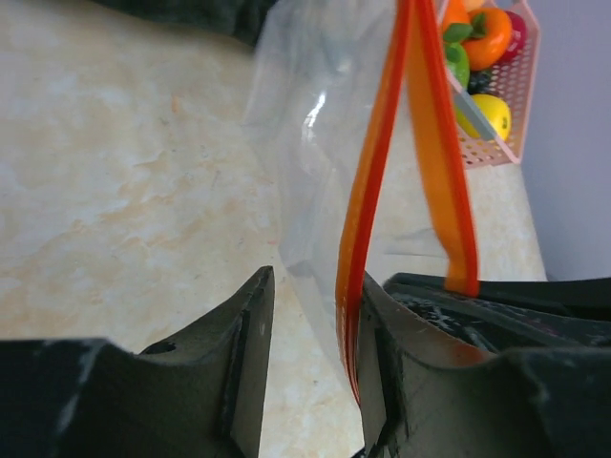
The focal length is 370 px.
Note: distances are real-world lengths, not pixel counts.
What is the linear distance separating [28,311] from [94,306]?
0.117 ft

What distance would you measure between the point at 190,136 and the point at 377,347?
26.6 centimetres

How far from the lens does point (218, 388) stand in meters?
0.066

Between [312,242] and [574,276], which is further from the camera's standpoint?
[574,276]

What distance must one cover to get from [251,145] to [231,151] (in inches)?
0.86

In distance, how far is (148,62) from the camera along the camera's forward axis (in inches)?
11.46

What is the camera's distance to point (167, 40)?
11.92 inches

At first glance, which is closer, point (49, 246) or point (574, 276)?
point (49, 246)

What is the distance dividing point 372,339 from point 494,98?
49.4 centimetres

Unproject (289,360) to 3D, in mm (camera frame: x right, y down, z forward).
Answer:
(-19, 117, 334)

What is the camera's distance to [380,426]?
8.4 cm

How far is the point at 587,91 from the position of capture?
24.63 inches

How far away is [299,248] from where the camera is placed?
1.163 feet

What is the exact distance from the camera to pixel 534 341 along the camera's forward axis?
128 millimetres

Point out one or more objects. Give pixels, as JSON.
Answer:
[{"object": "bag film", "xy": [315, 143]}]

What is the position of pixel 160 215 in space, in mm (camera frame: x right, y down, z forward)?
(-114, -11, 282)

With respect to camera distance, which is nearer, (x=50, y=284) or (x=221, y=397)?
(x=221, y=397)

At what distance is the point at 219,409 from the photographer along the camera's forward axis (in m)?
0.066
